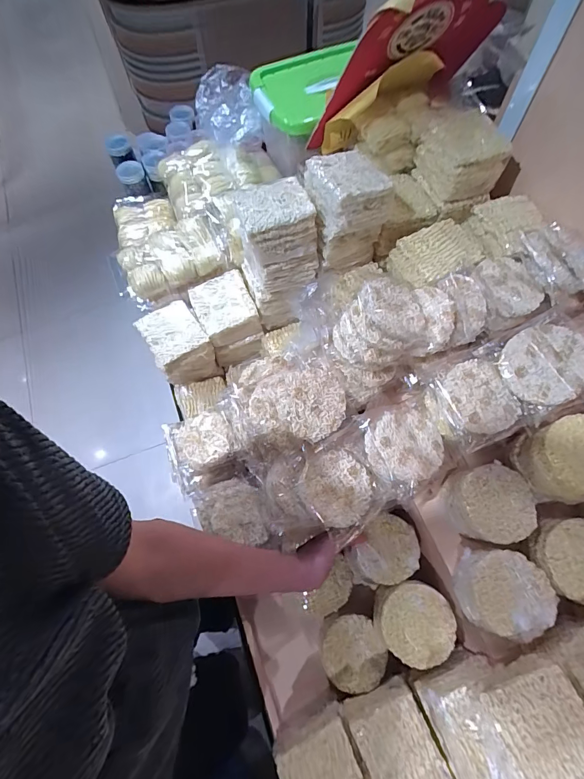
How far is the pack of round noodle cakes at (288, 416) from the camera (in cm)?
64.8
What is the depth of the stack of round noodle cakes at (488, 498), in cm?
61.8
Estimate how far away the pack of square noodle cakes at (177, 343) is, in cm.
84.1
